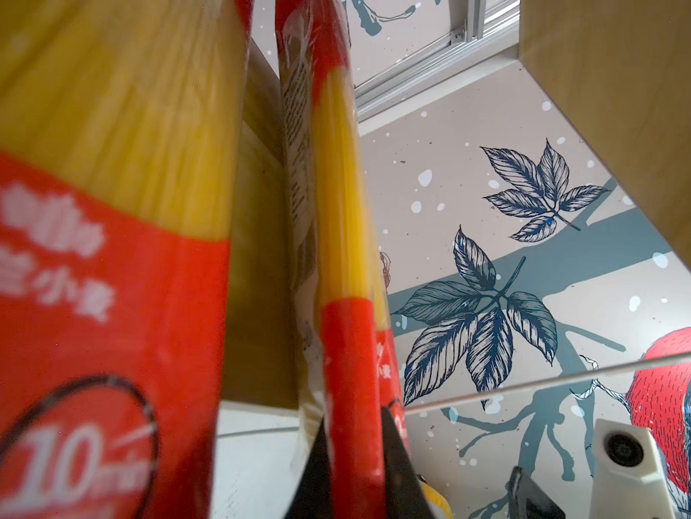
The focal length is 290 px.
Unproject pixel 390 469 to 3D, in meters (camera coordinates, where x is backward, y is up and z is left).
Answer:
(-0.061, -0.041, -0.010)

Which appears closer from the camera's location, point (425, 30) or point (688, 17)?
point (688, 17)

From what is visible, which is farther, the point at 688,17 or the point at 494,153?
the point at 494,153

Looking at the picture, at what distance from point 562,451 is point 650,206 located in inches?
22.65

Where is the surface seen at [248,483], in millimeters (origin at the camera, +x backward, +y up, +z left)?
(-277, -193, 89)

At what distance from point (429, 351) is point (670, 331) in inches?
15.34

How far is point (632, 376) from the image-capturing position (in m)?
0.477

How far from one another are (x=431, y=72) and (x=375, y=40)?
0.469 ft

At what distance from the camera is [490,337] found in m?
0.562

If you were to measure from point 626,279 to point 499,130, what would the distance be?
0.334 m

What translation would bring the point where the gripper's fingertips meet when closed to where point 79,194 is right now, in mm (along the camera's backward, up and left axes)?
(49, 58, 43)

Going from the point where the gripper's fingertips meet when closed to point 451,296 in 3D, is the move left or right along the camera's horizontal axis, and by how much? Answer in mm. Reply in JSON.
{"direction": "right", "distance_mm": 217}

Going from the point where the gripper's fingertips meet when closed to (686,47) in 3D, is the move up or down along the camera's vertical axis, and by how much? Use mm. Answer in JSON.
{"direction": "up", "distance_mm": 116}

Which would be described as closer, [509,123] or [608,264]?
[608,264]

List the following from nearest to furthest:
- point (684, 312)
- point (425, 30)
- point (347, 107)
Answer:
point (347, 107) → point (684, 312) → point (425, 30)

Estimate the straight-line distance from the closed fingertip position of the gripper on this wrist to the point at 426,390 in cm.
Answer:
58.0

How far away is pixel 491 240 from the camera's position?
1.851 feet

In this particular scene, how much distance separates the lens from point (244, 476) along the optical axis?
0.903 feet

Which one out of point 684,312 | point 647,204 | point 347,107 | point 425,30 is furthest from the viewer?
point 425,30

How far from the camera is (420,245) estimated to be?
61.9 cm

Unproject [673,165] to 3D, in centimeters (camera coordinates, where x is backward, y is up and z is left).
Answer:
(-11.2, 3.6, -13.3)

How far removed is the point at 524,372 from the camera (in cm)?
53.9

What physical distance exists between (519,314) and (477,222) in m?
0.181

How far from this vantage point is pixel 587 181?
1.654 ft

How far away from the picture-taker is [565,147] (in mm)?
519

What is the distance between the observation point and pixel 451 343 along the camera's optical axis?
59.1 centimetres

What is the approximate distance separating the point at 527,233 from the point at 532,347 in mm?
200
